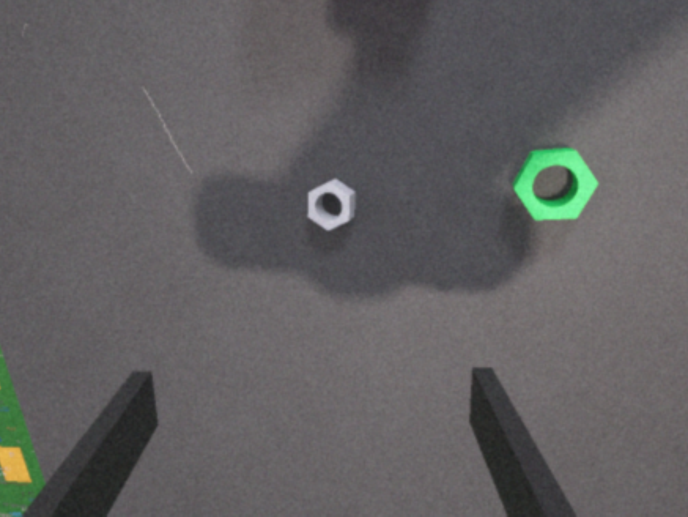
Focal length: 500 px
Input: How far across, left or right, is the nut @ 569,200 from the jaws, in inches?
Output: right by 3.8 in
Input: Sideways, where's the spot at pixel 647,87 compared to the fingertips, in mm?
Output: right by 123 mm
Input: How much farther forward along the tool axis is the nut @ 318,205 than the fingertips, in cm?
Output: 9.6 cm
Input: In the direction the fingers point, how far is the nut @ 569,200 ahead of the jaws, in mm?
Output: 61 mm
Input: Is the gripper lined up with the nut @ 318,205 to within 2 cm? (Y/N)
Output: N
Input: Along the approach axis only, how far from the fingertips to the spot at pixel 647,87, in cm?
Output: 6.6 cm
